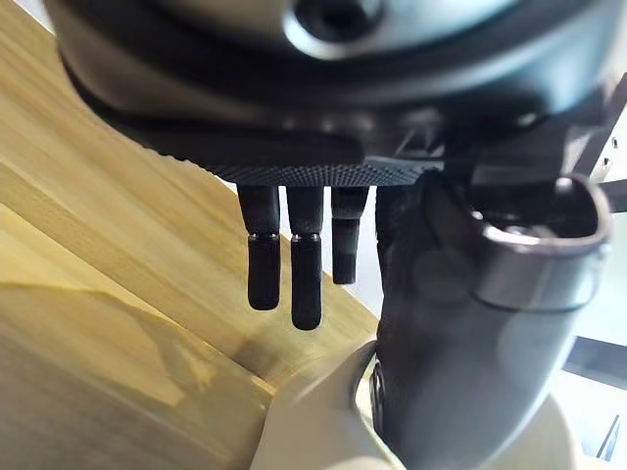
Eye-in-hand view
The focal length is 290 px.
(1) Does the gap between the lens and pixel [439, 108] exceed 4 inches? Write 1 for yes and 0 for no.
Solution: 0
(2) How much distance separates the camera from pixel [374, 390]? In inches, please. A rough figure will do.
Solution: About 3 inches.
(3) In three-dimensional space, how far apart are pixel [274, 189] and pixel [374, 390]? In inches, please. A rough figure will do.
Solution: About 3 inches.
